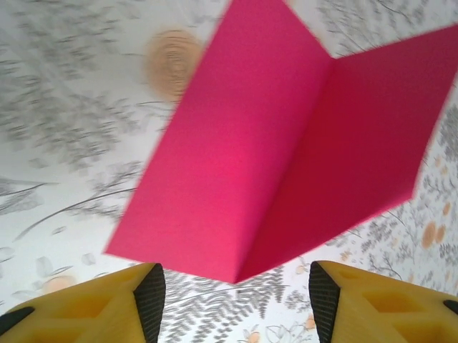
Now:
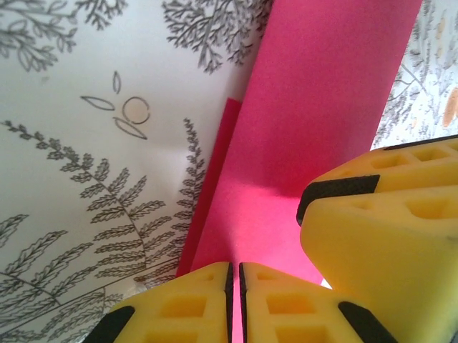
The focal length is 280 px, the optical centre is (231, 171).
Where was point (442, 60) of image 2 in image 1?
[415, 205]
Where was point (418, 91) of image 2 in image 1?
[397, 222]
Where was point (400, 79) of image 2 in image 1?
[381, 215]
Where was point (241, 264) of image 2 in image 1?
on the gripper
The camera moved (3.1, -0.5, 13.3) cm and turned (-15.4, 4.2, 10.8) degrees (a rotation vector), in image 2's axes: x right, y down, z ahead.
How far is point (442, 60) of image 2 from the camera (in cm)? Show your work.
Same point in image 1: (415, 205)
Lens distortion: small
Without the rotation = (415, 205) rotated by (15.4, -4.2, -10.8) degrees = (386, 97)
Disparity in x = 386 - 442 = -56 px
Pixels from centre = 386 - 231 = 155 px
Depth = (focal length × move right - pixels from centre × move ahead) / disparity = (280 × 3.1 - 155 × 13.3) / (-56) = (868 - 2061.5) / (-56) = -1193.5 / (-56) = 21.3 cm
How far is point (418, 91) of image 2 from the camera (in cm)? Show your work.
Same point in image 1: (397, 222)
Lens distortion: small
Without the rotation = (397, 222) rotated by (15.4, -4.2, -10.8) degrees = (370, 117)
Disparity in x = 370 - 418 = -48 px
Pixels from centre = 370 - 231 = 139 px
Depth = (focal length × move right - pixels from centre × move ahead) / disparity = (280 × 3.1 - 139 × 13.3) / (-48) = (868 - 1848.7) / (-48) = -980.7 / (-48) = 20.4 cm
